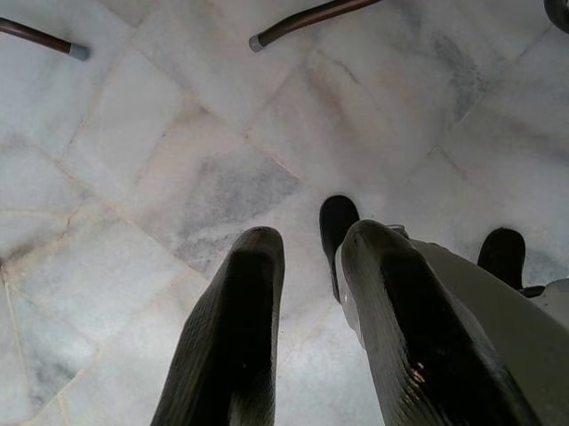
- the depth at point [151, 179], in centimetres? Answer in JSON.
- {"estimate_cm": 68.2}
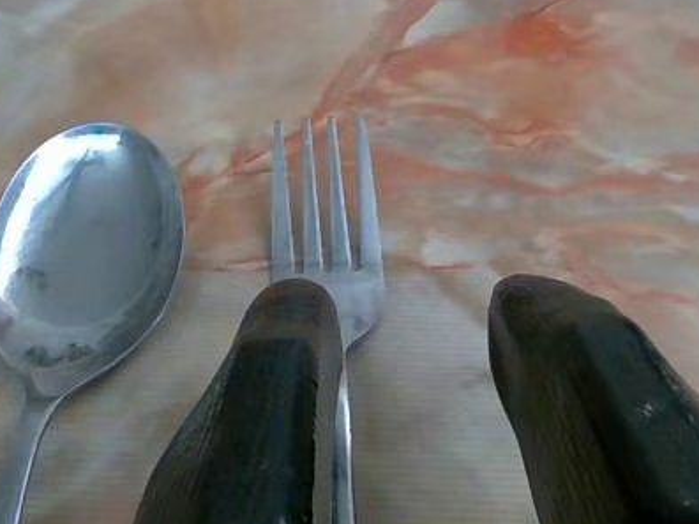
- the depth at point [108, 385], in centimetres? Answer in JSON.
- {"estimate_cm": 13.6}
